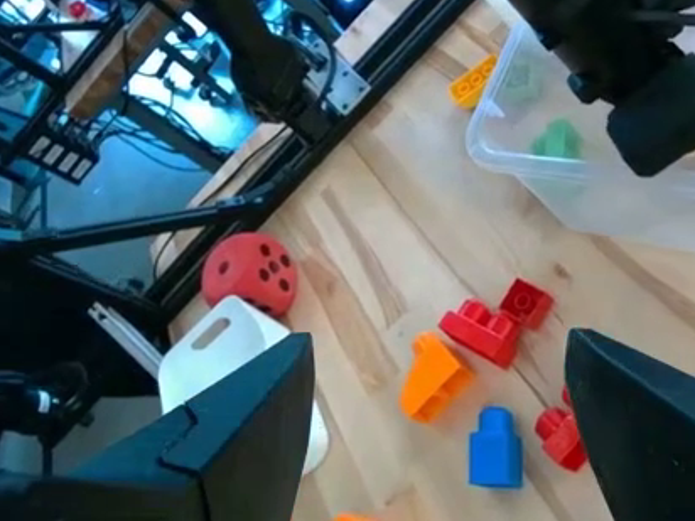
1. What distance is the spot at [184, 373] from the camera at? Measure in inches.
Depth: 24.8 in.
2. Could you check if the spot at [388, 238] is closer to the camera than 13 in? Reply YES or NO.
NO
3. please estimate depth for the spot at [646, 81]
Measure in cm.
Looks like 30.5 cm.
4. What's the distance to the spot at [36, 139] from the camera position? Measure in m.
Roughly 1.674 m.
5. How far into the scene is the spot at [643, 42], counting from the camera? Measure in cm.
29.7 cm, roughly.
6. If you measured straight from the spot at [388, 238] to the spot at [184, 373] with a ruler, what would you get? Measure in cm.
Around 27.3 cm, point to point.
